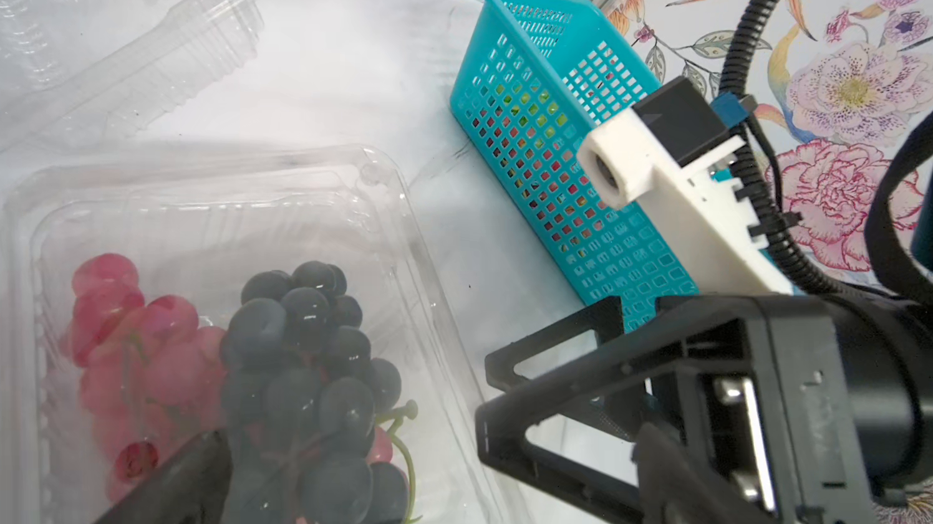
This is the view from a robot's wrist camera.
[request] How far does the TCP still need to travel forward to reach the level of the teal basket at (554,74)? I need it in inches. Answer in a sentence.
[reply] Depth-wise, along the approach, the teal basket at (554,74) lies in front of the fingers by 9.3 in.
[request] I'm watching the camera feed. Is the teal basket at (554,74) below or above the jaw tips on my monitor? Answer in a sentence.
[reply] In the shot, the teal basket at (554,74) is above the jaw tips.
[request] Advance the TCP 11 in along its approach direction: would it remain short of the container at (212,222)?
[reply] no
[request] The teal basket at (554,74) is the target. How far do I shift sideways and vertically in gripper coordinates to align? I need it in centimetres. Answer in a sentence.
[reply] Aligning the claw with the teal basket at (554,74) in the gripper frame takes 8.2 cm right and 4.0 cm up.
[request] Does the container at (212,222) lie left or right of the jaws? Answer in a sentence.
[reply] With the gripper as reference, the container at (212,222) sits to the left.
